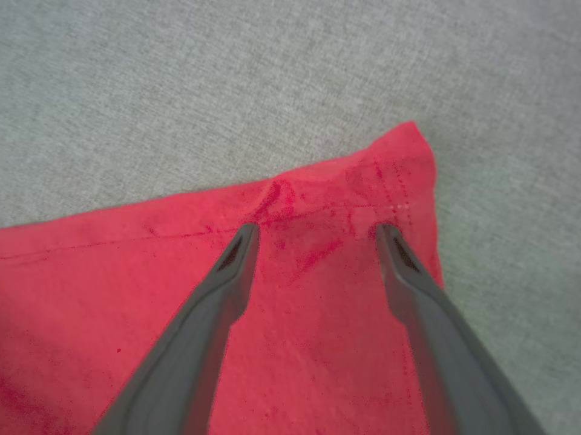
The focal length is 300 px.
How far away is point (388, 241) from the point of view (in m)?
0.096

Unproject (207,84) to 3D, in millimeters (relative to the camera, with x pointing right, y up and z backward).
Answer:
(-36, 58, -129)

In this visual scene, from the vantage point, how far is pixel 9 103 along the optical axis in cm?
14.3

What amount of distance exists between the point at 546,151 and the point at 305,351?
13.3 centimetres

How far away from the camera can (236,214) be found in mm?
125

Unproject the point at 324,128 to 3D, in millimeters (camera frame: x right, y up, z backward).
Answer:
(14, 38, -123)

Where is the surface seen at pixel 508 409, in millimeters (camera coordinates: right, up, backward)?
(41, -37, -51)

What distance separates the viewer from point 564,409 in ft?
0.385

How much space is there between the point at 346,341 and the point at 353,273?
0.028m

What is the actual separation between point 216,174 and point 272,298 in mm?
59

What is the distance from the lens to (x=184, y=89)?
0.131 m

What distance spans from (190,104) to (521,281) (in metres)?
0.162

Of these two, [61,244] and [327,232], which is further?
[61,244]

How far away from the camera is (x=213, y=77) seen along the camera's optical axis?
12.9cm

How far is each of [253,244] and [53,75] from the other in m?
0.128

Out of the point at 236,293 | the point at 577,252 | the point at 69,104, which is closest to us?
the point at 236,293

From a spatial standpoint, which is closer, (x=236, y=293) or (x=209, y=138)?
(x=236, y=293)

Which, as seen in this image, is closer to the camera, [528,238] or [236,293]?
[236,293]

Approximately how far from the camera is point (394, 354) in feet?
0.385

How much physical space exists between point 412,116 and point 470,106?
0.082ft

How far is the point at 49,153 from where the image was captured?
14.1cm

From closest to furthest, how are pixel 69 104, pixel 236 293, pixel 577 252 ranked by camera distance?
pixel 236 293 → pixel 577 252 → pixel 69 104

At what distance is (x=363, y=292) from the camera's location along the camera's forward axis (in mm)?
122
